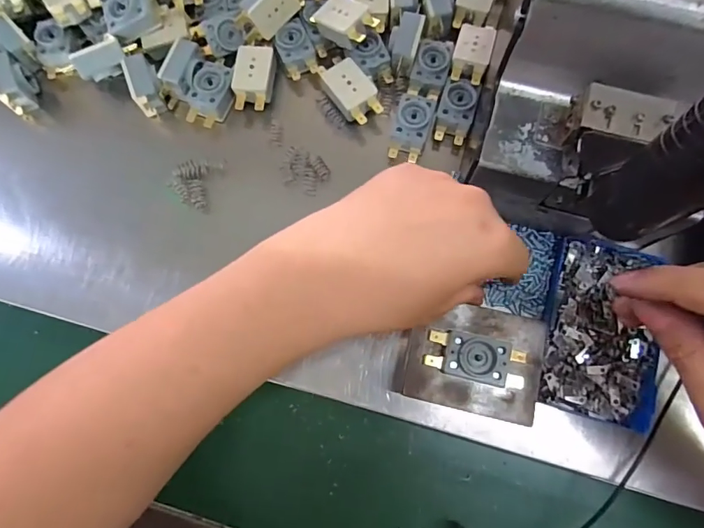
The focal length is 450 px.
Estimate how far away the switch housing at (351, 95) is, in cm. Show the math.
Endpoints: (324, 70), (366, 123)
Real size ≈ 5.0 cm
Size in the image = √((366 - 324)² + (123 - 70)²) = 68 px
Distance from the camera = focal length × real size / size in the image = 450 × 5.0 / 68 = 33.1 cm
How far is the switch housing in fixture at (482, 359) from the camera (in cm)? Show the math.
Endpoints: (427, 338), (527, 364)
Real size ≈ 6.2 cm
Size in the image = √((527 - 427)² + (364 - 338)²) = 103 px
Distance from the camera = focal length × real size / size in the image = 450 × 6.2 / 103 = 27.1 cm
